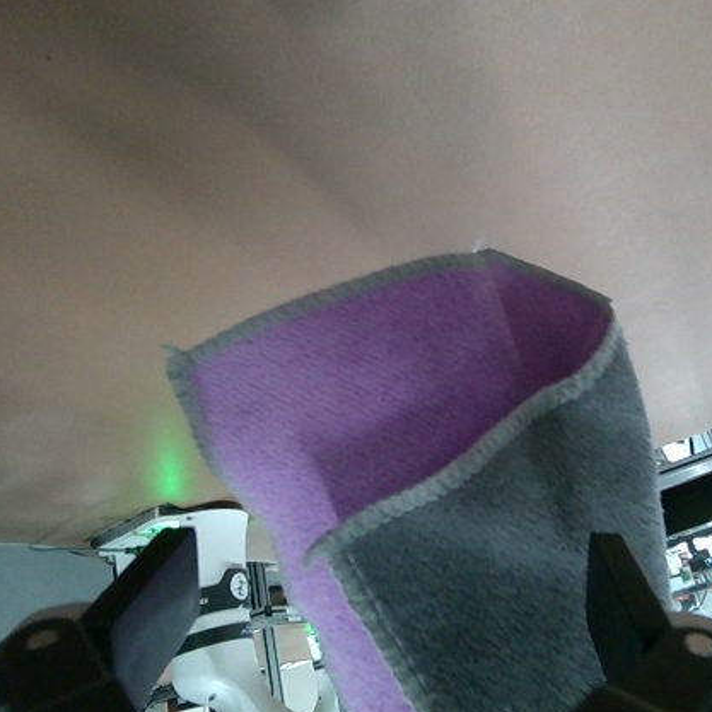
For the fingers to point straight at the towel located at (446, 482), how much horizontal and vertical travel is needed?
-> right 1.3 cm, up 1.8 cm
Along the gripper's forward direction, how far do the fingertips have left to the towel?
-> 1.2 cm
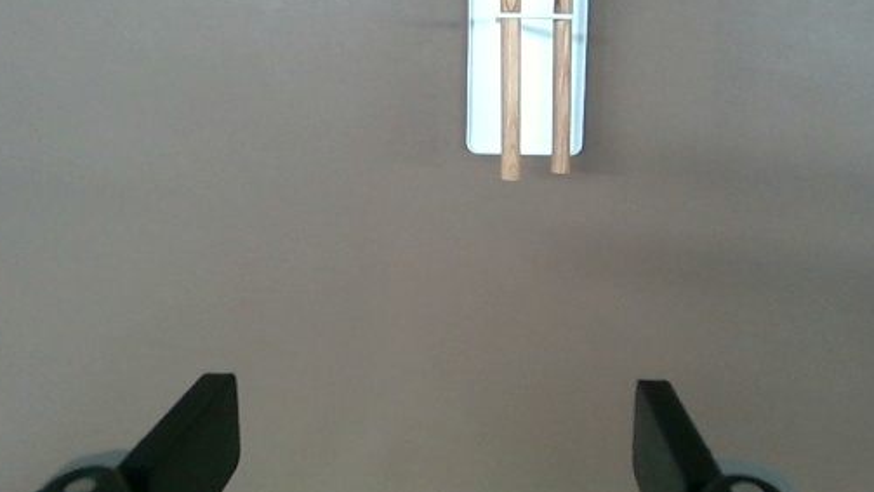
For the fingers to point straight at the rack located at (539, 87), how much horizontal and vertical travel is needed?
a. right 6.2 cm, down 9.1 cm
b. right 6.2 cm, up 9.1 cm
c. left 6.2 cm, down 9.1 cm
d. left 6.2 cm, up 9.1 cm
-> b
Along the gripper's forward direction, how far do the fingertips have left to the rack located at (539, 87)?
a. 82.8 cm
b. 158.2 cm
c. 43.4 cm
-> c
